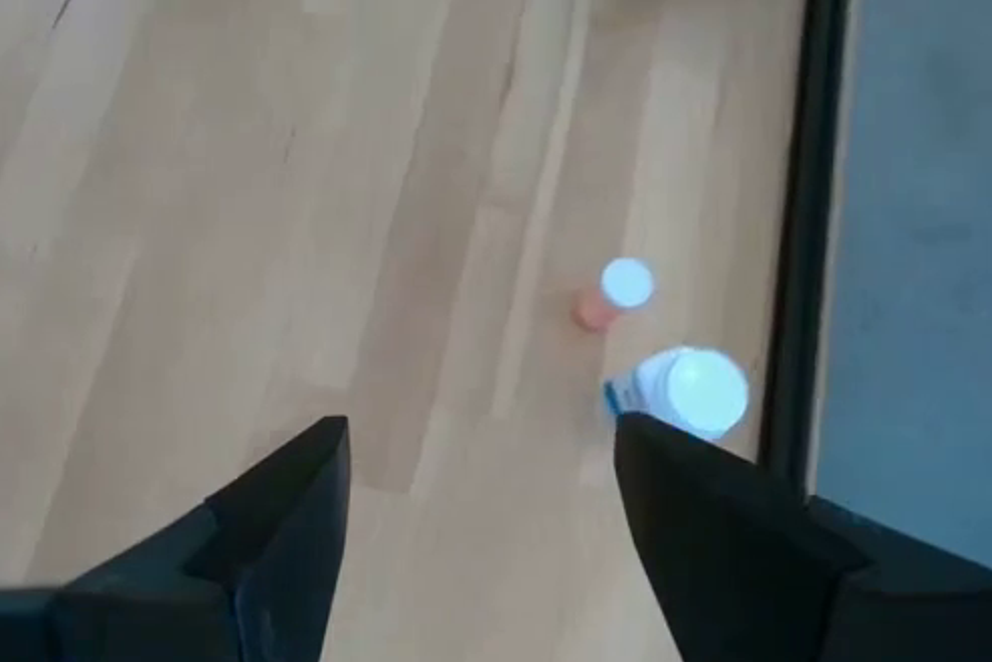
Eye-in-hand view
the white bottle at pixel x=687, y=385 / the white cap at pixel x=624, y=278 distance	6.5 centimeters
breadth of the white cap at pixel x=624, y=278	2.7 centimeters
